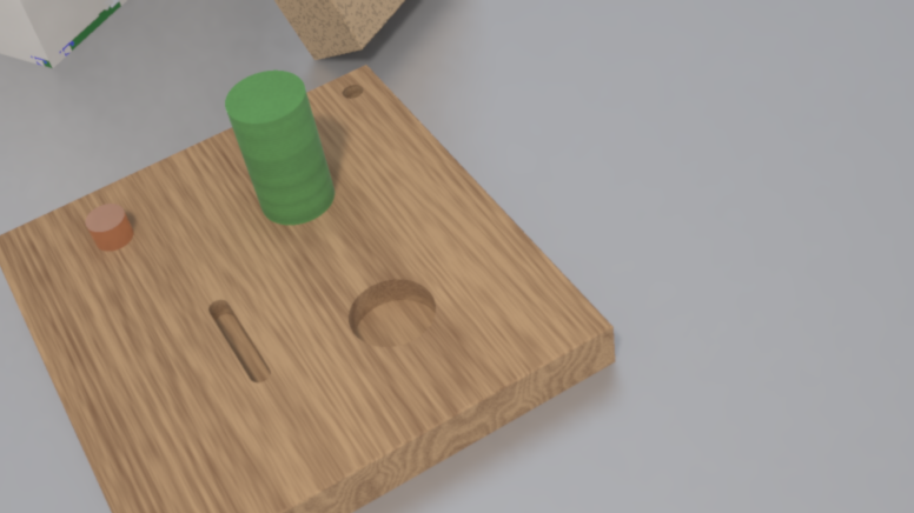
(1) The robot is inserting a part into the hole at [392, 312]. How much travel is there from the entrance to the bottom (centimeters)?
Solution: 0.7
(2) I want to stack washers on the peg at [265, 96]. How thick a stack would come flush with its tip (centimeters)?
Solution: 3.3
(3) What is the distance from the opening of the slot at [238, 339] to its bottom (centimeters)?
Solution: 0.5
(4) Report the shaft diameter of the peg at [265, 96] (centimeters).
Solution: 1.9
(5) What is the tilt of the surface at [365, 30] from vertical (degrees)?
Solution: 25
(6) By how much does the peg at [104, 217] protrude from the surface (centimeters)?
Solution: 0.7
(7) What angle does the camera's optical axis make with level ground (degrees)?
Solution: 46
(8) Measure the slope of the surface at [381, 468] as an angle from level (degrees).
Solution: 90
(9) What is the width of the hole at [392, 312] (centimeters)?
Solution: 2.0
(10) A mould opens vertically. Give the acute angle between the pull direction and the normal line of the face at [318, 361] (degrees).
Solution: 0
